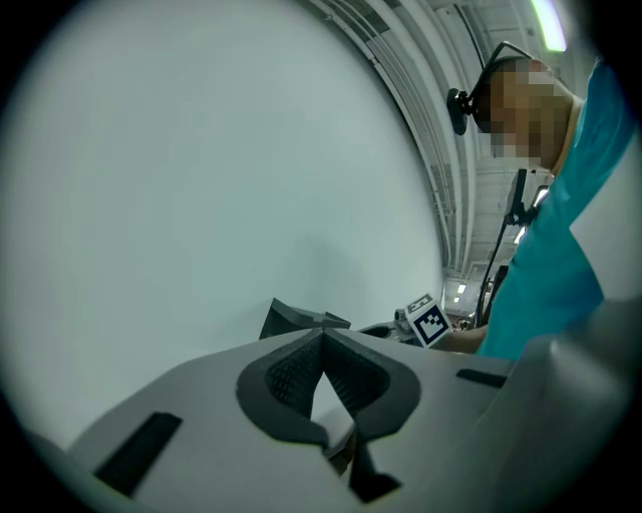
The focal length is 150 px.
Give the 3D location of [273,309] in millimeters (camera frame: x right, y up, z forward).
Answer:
(-97, -108, 288)

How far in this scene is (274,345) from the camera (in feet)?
0.252

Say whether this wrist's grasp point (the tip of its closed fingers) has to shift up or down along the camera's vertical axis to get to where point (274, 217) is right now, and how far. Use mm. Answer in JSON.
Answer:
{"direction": "up", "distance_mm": 129}

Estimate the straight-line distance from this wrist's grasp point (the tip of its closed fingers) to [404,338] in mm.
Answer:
216

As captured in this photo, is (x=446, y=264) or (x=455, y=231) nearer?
(x=455, y=231)

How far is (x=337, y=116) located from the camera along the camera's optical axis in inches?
15.96

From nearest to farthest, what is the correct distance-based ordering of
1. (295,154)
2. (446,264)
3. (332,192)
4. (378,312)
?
(295,154) → (332,192) → (378,312) → (446,264)

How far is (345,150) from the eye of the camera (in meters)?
0.437

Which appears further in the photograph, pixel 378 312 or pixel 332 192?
pixel 378 312

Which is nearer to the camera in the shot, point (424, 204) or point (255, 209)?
point (255, 209)

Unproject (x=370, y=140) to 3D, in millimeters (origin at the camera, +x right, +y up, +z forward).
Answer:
(215, 503, 552)

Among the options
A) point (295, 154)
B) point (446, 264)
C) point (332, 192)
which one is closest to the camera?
point (295, 154)

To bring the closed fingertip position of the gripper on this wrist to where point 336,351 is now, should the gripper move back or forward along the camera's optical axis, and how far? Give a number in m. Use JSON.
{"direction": "back", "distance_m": 0.025}

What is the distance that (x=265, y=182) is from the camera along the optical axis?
0.273 m

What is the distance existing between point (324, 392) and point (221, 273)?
20.24 inches

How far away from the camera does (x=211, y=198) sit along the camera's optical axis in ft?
0.687

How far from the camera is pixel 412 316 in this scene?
22.9 centimetres

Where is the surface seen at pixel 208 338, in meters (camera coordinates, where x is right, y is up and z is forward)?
(-0.197, -0.145, 0.208)

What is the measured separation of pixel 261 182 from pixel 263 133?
115 mm

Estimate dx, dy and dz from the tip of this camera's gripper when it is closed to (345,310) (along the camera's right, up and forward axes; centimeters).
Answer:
(7.0, -12.4, 36.0)

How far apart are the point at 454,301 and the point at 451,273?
3.036 meters

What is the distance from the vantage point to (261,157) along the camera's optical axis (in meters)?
0.261

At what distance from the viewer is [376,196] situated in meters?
0.583

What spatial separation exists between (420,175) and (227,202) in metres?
1.617

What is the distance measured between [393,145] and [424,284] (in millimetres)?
1345

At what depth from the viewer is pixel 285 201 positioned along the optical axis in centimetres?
30.7

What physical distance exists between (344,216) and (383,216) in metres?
0.283
